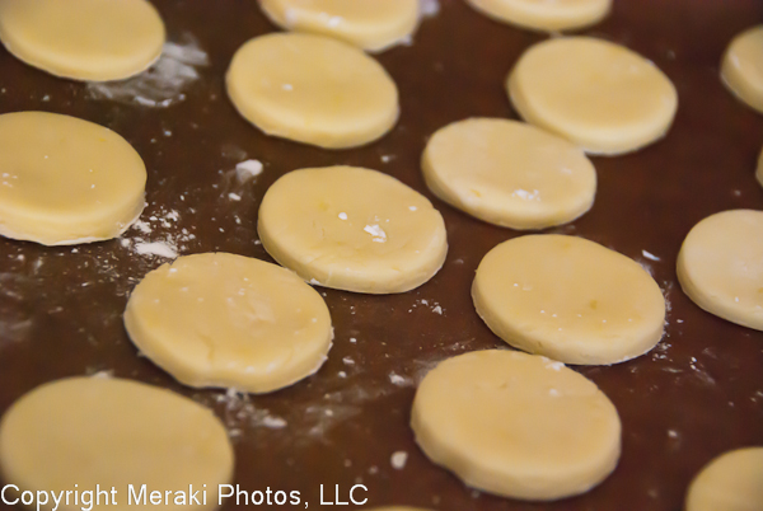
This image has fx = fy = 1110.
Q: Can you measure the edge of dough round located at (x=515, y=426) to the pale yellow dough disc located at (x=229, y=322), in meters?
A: About 0.086 m
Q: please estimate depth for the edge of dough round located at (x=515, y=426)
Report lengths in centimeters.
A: About 30.8 cm
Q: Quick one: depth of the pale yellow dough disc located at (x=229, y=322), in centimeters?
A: About 31.8 cm
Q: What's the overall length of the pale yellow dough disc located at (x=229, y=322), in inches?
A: About 2.3 in
